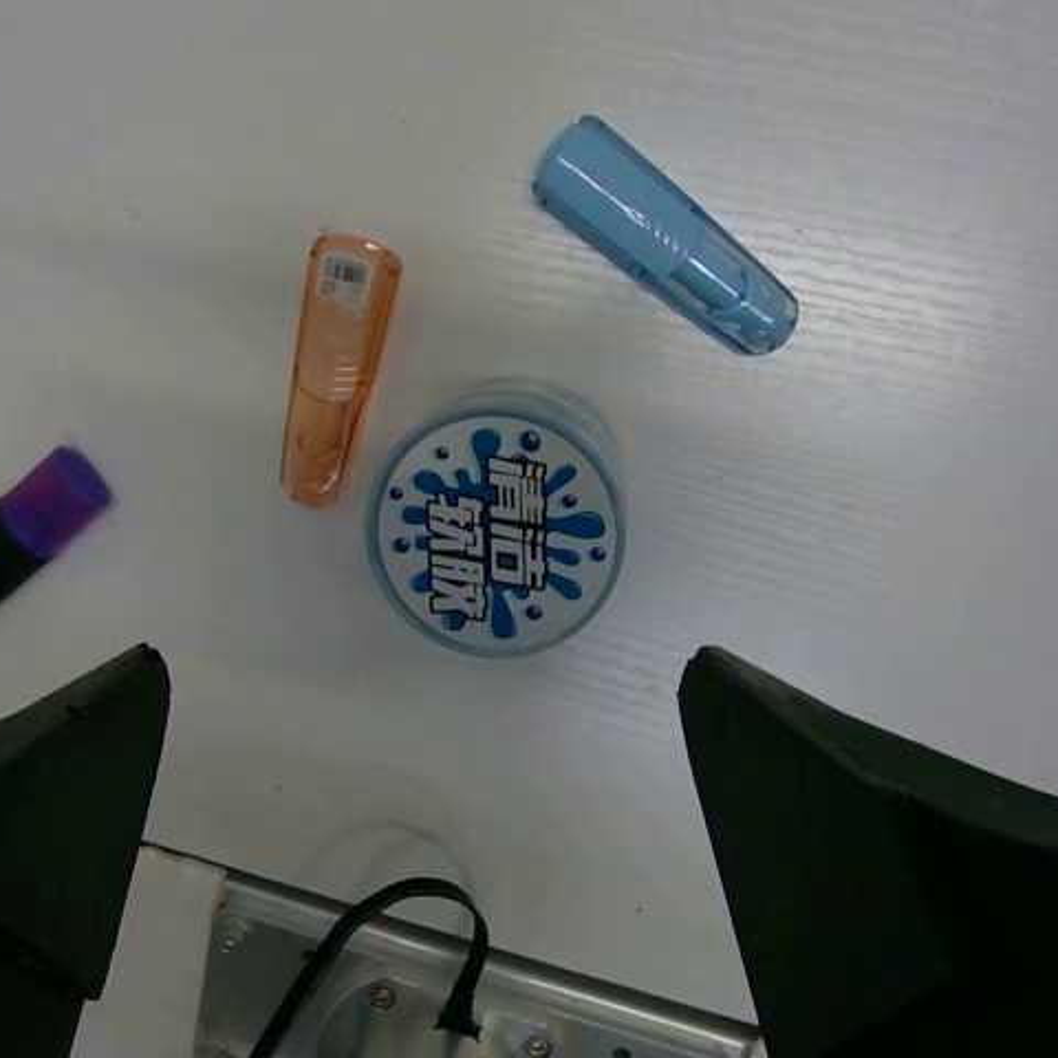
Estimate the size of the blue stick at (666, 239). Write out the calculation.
True size ≈ 8.5 cm
Opposite edges: (548, 146), (788, 337)
Size in pixels = √((788 − 548)² + (337 − 146)²) = 307 px
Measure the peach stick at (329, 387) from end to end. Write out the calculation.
True size ≈ 8.4 cm
Opposite edges: (306, 505), (359, 239)
Size in pixels = √((359 − 306)² + (505 − 239)²) = 271 px
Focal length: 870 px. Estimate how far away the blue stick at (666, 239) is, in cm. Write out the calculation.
Distance = focal length × true size ÷ size in pixels = 870 × 8.5 ÷ 307 = 24.1 cm
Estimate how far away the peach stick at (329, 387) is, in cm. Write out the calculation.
Distance = focal length × true size ÷ size in pixels = 870 × 8.4 ÷ 271 = 27.0 cm
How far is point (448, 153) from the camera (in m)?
0.254
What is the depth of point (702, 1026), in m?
0.310
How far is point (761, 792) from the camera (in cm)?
11.3
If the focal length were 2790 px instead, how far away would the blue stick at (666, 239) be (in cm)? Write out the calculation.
Distance = focal length × true size ÷ size in pixels = 2790 × 8.5 ÷ 307 = 77.2 cm
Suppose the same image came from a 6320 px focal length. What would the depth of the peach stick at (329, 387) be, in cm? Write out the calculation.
Distance = focal length × true size ÷ size in pixels = 6320 × 8.4 ÷ 271 = 195.9 cm
